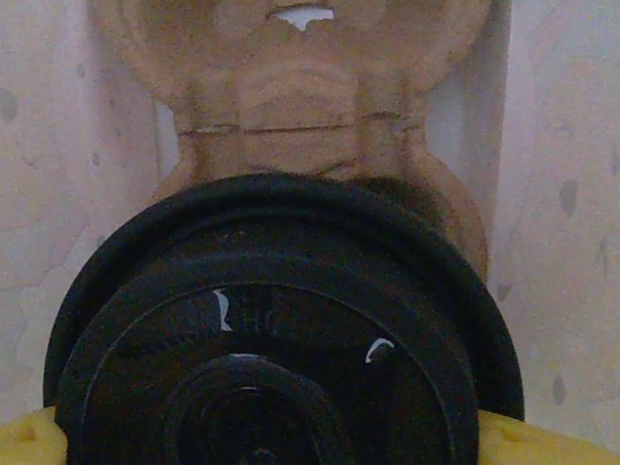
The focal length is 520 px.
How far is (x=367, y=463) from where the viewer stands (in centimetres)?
7.8

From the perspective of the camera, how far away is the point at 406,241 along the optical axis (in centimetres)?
9.5

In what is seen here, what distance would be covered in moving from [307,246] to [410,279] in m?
0.022

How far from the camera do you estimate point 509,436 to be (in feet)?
0.263

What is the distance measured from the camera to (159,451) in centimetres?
7.9

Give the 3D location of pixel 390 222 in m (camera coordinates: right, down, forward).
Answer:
(0.014, -0.002, 0.093)

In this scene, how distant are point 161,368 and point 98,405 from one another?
0.46 inches

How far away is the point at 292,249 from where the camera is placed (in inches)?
3.13

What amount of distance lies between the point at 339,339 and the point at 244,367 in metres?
0.015

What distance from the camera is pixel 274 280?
77mm

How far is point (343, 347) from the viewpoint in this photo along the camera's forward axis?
0.078 m

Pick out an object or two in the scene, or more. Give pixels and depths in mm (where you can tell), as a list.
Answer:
- coffee (272, 364): 77 mm
- carrier (299, 61)

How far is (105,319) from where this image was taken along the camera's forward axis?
0.257 feet

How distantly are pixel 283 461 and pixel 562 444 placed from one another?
0.041 metres

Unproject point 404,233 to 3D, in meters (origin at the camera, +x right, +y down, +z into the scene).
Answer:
(0.017, 0.000, 0.094)
